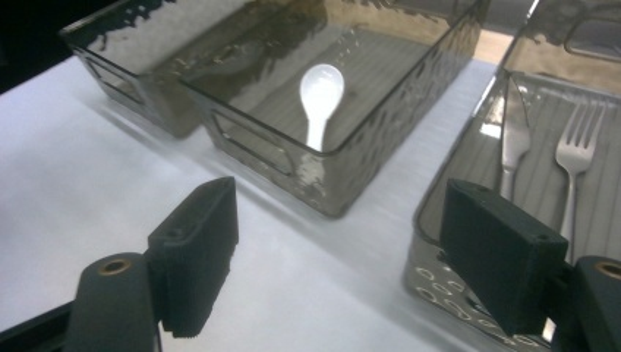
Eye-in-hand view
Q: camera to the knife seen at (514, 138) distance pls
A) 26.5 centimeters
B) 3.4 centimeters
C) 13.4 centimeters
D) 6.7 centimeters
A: A
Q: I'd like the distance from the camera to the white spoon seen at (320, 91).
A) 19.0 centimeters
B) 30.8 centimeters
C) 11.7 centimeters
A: B
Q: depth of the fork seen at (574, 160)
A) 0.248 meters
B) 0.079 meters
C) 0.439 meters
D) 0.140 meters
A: A
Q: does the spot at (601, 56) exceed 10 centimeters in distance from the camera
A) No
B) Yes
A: B
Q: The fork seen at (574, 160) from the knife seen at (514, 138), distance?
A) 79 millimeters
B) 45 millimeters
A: B
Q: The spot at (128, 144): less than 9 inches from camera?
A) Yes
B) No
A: B
